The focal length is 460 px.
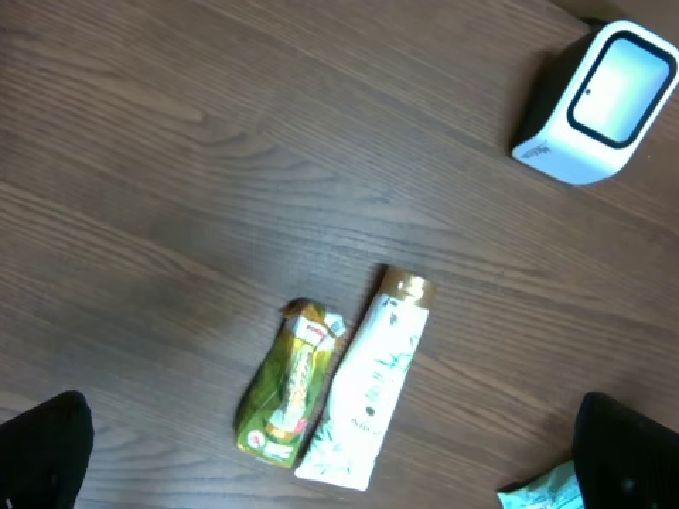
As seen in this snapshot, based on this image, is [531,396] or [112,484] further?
[531,396]

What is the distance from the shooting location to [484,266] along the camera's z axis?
0.47 meters

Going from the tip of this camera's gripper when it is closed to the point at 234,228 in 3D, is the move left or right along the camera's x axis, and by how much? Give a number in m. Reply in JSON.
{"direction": "left", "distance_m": 0.091}

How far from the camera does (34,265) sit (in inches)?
14.76

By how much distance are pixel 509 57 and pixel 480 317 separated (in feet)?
0.86

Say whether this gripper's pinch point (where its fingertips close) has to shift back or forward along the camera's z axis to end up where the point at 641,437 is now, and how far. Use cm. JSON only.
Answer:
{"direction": "back", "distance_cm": 2.2}

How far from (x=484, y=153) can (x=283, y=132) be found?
0.20 metres

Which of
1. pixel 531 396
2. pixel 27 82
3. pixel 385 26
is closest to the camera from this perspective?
pixel 27 82

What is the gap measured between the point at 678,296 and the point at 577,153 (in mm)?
235

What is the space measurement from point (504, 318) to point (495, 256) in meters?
0.06

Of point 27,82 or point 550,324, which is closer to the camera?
point 27,82

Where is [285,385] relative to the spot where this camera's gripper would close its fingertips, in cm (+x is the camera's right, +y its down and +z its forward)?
(-4.1, 7.5, 28.5)

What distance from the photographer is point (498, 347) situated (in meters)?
0.47

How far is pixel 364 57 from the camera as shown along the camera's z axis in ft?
1.42

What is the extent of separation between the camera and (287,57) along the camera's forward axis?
1.365 feet

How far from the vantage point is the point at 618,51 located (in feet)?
1.28

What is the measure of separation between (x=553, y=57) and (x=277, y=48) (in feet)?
0.93

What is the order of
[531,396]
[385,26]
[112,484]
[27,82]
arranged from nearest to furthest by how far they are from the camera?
[27,82] → [112,484] → [385,26] → [531,396]

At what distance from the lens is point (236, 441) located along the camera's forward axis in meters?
0.39

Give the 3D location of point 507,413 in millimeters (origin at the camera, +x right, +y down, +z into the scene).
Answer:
(172, 164, 475)

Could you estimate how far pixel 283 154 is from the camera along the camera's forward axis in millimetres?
418

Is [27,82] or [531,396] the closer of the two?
[27,82]

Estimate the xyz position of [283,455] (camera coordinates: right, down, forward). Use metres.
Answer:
(-0.047, 0.170, 0.384)

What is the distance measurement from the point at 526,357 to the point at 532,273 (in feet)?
0.28

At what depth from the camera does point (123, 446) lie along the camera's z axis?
1.295 feet

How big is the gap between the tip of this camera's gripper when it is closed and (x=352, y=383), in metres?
0.33

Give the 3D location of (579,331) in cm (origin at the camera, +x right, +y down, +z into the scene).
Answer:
(25.3, 8.2, 49.1)
